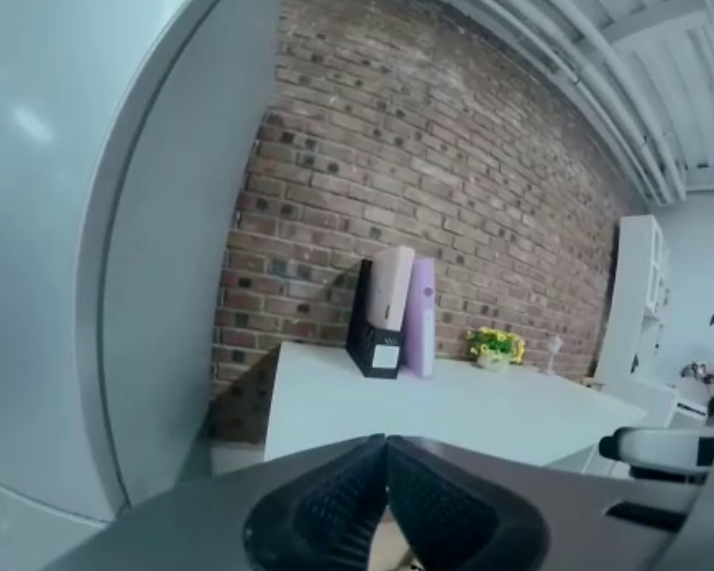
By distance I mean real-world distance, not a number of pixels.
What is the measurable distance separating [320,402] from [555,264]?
4.722ft

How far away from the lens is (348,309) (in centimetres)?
84.9

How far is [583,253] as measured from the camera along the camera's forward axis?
1.247 meters

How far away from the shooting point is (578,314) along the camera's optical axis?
125.9 cm

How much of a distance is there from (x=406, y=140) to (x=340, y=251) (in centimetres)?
51.1

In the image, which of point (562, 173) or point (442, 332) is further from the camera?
point (562, 173)

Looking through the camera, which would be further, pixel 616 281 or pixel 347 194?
pixel 616 281

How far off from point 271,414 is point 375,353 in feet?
0.967

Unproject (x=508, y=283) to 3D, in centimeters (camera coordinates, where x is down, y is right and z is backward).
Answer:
(-2.2, 71.2, -105.0)

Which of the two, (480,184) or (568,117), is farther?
(568,117)

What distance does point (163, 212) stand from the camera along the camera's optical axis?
27.5 centimetres

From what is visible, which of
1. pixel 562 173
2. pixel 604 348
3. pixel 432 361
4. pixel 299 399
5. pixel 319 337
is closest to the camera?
pixel 299 399

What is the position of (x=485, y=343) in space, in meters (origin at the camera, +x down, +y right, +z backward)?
(0.231, 0.513, -0.897)

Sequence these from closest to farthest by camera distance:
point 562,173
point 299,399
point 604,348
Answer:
point 299,399, point 562,173, point 604,348

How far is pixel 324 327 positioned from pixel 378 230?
1.261 ft

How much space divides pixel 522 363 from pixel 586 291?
79.3cm

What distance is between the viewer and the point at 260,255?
2.522ft

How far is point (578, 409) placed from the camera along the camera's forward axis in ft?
1.778

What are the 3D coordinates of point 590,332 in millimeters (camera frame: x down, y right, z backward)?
(310, 1685, -1331)

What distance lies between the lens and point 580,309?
4.149ft

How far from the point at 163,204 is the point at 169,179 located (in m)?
0.031

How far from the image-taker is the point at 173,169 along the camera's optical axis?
0.887ft

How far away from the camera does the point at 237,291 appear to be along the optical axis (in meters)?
0.753
